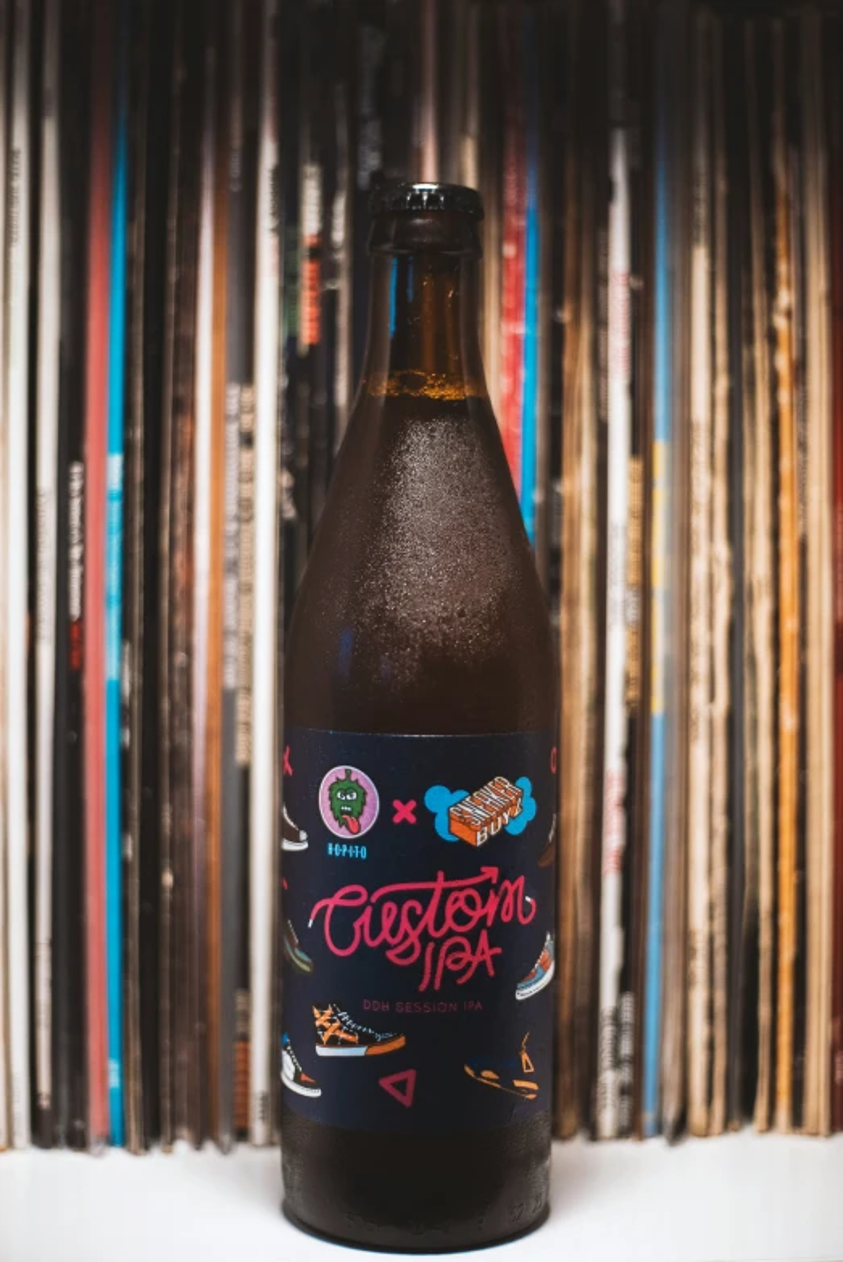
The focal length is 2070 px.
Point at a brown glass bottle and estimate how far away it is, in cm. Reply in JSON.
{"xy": [419, 669], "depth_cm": 51.0}
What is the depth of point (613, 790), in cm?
57.4
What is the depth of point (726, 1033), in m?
0.578
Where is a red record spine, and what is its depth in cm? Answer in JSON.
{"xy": [513, 263], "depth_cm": 57.0}
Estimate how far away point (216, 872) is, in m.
0.567
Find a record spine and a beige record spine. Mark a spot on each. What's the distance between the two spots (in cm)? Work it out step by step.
Record spine: pixel (202, 590), depth ≈ 56.6 cm
Beige record spine: pixel (718, 606), depth ≈ 57.5 cm
Gap across the image ≈ 14.3 cm
Depth gap = 57.5 − 56.6 = 0.9 cm
Straight-line distance = √(gap across the image² + depth gap²) = √(14.3² + 0.9²) = 14.3 cm
